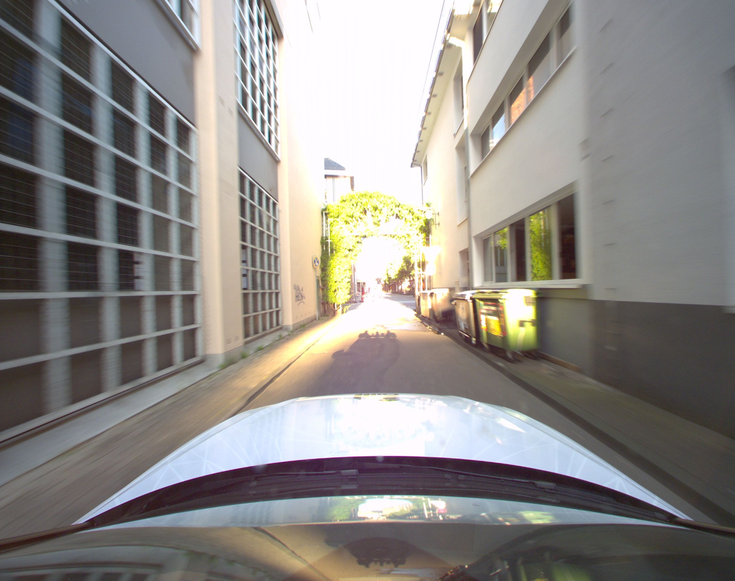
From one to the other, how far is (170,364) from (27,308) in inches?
81.9

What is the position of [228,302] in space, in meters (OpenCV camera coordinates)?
(-2.87, 0.26, 5.48)

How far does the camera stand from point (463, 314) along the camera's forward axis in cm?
685

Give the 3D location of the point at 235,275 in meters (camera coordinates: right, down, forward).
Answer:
(-2.86, -0.28, 5.75)

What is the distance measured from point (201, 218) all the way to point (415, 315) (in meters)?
11.6

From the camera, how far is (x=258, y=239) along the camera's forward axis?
964 cm

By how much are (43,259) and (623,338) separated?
6.50 m

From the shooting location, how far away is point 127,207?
373cm

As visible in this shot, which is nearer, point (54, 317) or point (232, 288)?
point (54, 317)

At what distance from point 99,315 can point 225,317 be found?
2050 mm

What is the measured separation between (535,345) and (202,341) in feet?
20.4

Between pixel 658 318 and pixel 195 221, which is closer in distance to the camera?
pixel 658 318

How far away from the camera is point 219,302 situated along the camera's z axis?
5.25 m

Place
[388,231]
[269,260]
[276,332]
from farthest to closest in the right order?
[388,231] > [269,260] > [276,332]

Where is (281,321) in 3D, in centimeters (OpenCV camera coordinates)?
(-319, 111, 959)

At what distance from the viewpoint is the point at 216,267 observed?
522 centimetres

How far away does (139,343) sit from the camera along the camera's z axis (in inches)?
153

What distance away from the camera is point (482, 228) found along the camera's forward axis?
26.3 feet

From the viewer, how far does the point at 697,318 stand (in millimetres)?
2617

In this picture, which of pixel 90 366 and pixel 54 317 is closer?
pixel 54 317

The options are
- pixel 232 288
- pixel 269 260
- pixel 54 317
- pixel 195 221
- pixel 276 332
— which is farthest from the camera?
pixel 269 260

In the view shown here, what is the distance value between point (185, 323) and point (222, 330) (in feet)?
1.95

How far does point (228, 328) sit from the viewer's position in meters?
5.46
